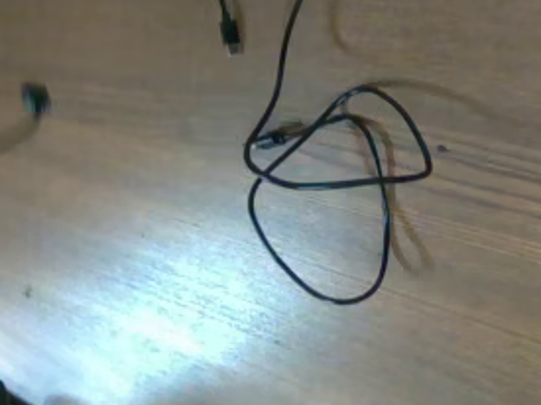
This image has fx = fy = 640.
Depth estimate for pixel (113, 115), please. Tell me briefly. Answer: Relative to the camera, pixel (113, 115) sits at a depth of 53.0cm.
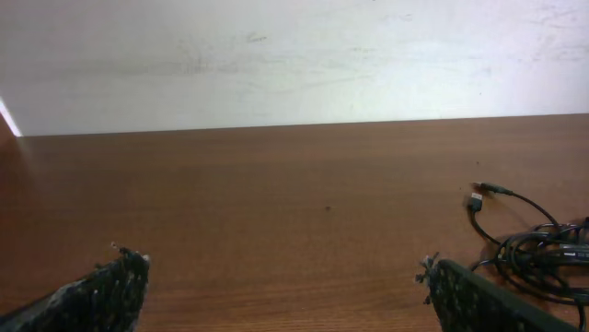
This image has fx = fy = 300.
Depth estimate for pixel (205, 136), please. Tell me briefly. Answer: Relative to the camera, pixel (205, 136) sits at a depth of 60.0cm.
